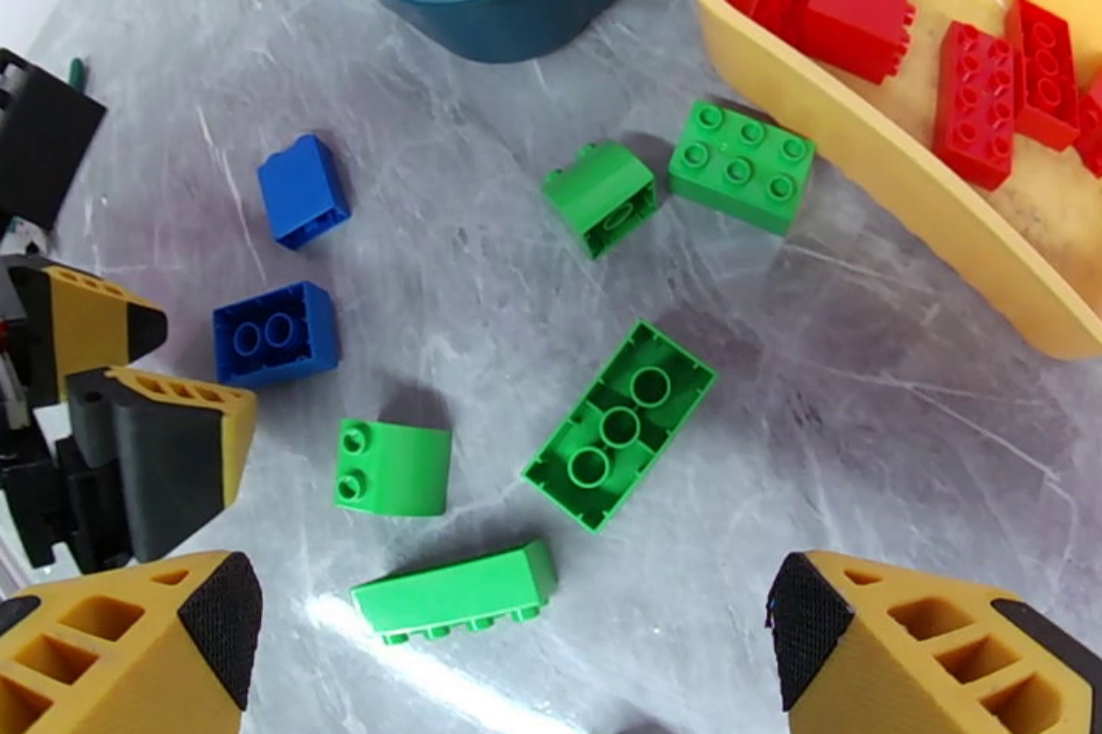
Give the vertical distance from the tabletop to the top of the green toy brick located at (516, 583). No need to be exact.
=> Approximately 3 cm.
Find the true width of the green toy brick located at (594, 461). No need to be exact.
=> Approximately 3 cm.
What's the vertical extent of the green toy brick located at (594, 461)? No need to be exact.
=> Approximately 2 cm.
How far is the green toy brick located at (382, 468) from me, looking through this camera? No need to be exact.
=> Approximately 21 cm.
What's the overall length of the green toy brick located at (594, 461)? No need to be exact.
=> Approximately 6 cm.
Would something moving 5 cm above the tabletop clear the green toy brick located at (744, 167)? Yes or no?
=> Yes.
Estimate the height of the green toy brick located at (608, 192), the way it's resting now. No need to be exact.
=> Approximately 3 cm.
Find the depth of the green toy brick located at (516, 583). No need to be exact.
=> Approximately 19 cm.
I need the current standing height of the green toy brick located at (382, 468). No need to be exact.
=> Approximately 3 cm.
